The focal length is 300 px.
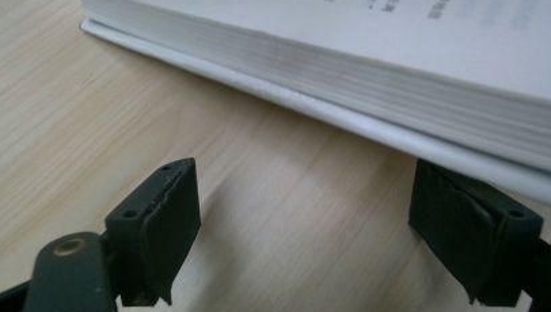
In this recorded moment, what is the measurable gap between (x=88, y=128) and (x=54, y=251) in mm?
92

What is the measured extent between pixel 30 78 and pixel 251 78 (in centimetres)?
11.9

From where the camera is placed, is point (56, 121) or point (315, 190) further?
point (56, 121)

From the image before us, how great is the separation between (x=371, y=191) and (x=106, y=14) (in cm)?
14.8

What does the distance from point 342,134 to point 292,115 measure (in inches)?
0.88

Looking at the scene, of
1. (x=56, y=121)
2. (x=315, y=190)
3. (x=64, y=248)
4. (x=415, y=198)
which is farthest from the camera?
(x=56, y=121)

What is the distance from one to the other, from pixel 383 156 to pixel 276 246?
0.177ft

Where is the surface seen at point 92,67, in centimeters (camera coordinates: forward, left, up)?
(14.5, 9.0, 4.4)

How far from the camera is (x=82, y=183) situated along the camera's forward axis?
0.12 metres

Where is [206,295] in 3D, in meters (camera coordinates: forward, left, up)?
(0.102, 0.024, -0.049)

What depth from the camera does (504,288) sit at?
0.200 ft

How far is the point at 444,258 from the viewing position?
0.07m

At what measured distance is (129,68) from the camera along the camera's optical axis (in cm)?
14.2

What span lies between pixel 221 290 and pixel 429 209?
7.2 centimetres

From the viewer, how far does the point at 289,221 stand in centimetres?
10.9

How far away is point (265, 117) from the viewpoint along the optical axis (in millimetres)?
126

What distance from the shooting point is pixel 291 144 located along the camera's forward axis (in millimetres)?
121

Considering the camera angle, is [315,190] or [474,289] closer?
[474,289]

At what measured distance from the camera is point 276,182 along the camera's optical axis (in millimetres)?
115

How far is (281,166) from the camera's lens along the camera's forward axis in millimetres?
118

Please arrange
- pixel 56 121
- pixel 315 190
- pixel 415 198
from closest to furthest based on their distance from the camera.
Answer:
pixel 415 198
pixel 315 190
pixel 56 121

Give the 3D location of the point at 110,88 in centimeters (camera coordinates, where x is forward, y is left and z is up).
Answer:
(13.9, 7.8, 3.2)

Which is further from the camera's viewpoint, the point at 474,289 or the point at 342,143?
the point at 342,143
